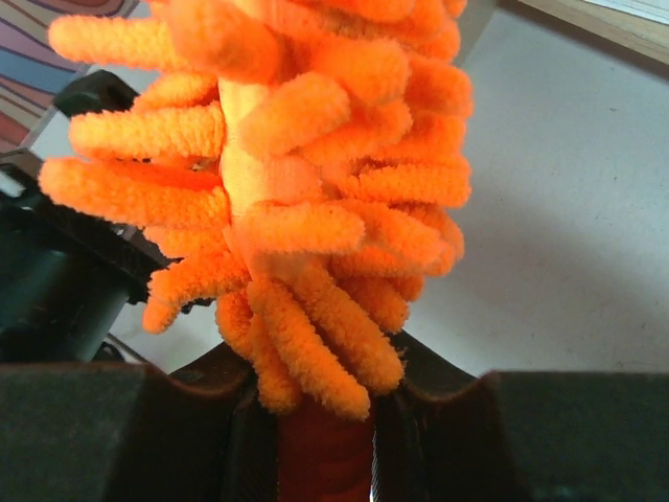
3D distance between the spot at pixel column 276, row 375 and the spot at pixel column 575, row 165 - 360mm
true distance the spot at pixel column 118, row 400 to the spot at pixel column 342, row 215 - 44mm
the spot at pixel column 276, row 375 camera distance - 75mm
